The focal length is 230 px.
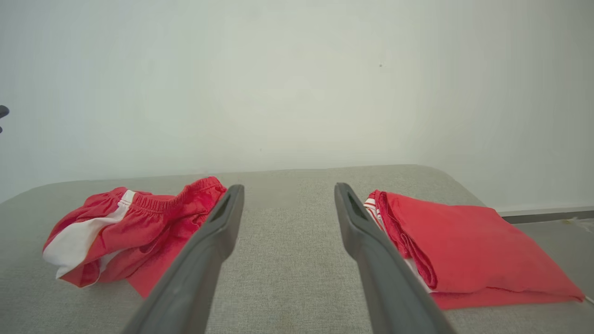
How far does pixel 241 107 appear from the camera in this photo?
60.2cm

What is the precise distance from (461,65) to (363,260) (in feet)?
2.244

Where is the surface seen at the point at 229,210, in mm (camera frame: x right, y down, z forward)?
(-27, 10, 92)

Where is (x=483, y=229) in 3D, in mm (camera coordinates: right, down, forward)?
(248, 60, 295)

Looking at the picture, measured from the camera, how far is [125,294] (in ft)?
0.863

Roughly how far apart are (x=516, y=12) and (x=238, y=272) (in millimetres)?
791

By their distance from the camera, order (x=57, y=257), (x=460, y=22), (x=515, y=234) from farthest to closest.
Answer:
(x=460, y=22)
(x=515, y=234)
(x=57, y=257)

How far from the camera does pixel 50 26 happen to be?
20.12 inches

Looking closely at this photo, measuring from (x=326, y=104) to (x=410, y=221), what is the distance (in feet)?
1.317

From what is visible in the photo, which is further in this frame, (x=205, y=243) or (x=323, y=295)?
(x=323, y=295)

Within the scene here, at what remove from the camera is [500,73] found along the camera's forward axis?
0.550m

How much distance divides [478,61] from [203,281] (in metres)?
0.747

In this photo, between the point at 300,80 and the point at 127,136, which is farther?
the point at 127,136

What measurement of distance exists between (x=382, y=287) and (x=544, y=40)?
2.689 feet

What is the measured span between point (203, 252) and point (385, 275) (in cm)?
5.7

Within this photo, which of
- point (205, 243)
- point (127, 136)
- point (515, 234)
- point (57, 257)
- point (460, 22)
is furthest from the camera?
point (127, 136)

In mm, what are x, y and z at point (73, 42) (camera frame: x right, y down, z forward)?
(-556, -351, 529)

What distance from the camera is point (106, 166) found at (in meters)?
0.689

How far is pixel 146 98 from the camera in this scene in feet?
1.944

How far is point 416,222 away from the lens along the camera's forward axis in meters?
0.295

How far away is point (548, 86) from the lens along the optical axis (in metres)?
0.560

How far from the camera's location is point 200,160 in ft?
2.220

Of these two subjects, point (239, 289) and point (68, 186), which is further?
point (68, 186)
